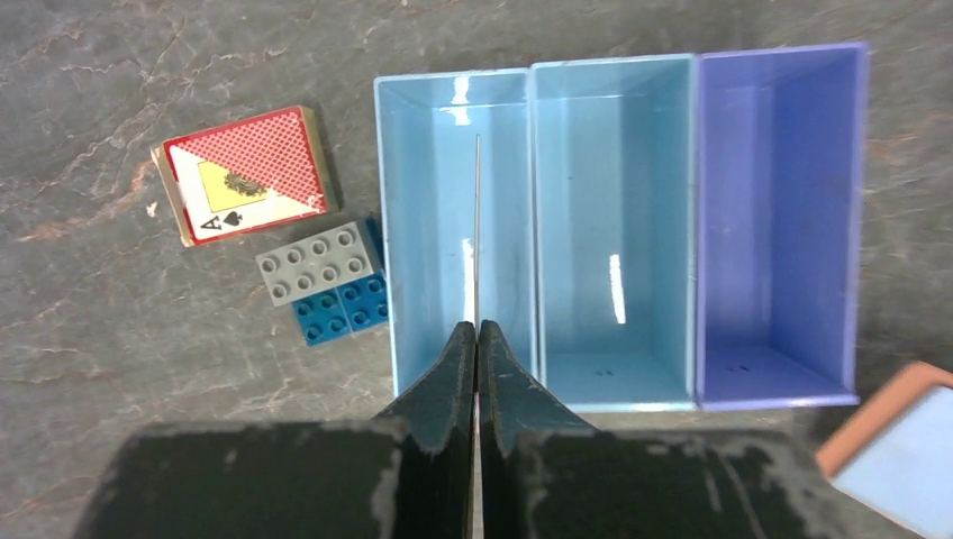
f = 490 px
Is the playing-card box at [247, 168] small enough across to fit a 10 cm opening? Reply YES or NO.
YES

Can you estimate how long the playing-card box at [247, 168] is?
Around 9.7 cm long.

